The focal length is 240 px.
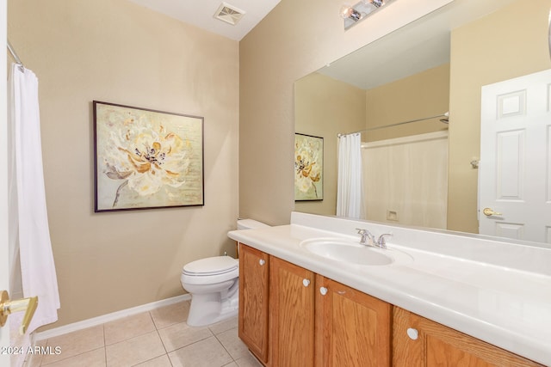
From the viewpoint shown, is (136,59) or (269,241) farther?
(136,59)

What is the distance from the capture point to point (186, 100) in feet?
7.88

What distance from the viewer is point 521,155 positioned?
94 centimetres

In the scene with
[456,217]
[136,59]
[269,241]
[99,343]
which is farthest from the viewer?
[136,59]

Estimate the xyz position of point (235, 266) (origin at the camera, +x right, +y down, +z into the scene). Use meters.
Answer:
(-0.34, 0.71, 2.07)

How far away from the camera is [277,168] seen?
2.17 m

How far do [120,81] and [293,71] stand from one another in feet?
4.84

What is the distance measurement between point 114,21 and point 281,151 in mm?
1791

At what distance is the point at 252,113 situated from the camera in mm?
2506

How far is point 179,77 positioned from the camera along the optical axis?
2361 millimetres

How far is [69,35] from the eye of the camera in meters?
1.88

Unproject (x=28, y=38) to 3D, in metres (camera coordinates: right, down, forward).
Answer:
(-1.77, -1.05, 1.74)

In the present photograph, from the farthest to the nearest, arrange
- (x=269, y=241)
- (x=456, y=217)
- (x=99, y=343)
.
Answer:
(x=99, y=343) > (x=269, y=241) > (x=456, y=217)

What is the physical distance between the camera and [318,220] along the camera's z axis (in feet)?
5.76

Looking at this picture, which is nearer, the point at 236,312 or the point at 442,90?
the point at 442,90

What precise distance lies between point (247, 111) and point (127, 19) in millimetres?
1278

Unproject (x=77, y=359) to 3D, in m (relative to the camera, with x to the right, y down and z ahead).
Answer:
(-1.31, 1.17, 1.60)

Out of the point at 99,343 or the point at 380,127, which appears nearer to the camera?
the point at 380,127

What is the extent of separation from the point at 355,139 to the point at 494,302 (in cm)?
110

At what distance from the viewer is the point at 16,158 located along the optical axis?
4.32 ft

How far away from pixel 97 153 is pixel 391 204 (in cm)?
222

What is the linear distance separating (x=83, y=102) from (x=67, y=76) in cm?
21

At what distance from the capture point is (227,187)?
8.82 feet
